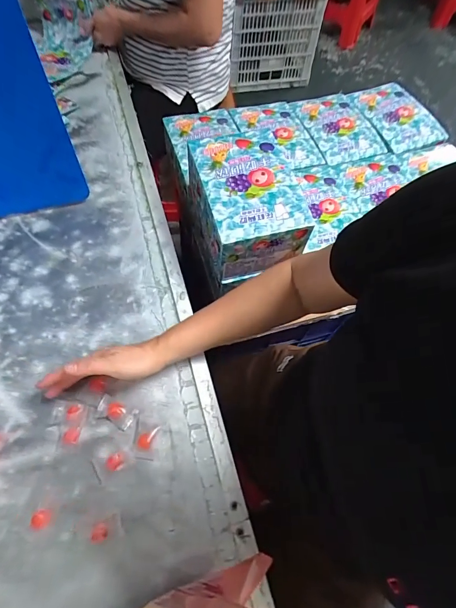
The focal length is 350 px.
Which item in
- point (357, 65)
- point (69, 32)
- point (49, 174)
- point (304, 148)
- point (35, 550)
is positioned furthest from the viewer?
point (357, 65)

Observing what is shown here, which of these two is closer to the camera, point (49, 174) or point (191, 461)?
point (191, 461)

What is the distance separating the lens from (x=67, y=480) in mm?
469

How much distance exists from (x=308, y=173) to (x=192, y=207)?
254 millimetres

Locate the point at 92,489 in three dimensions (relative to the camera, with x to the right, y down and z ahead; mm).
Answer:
(-180, 245, 465)

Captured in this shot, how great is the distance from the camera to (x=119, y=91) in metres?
0.851

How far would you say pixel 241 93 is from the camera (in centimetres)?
205.2

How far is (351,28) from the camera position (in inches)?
83.59

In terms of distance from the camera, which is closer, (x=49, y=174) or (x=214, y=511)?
(x=214, y=511)

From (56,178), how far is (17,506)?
0.513 m

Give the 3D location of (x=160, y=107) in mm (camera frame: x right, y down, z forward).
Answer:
(-184, -537, 959)

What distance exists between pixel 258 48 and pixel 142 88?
4.486 feet

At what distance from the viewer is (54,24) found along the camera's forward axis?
90.7 cm

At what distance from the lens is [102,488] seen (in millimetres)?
466

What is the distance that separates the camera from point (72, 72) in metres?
0.866

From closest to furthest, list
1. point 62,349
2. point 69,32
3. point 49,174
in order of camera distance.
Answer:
1. point 62,349
2. point 49,174
3. point 69,32

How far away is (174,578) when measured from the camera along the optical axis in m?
0.430

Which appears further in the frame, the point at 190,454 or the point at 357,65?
the point at 357,65

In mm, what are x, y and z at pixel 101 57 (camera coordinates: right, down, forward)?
(-321, -628, 895)

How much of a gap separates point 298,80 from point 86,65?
1635mm

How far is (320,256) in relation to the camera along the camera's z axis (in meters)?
0.443

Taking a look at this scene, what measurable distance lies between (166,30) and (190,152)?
1.616ft

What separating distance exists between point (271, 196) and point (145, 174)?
1.021 feet
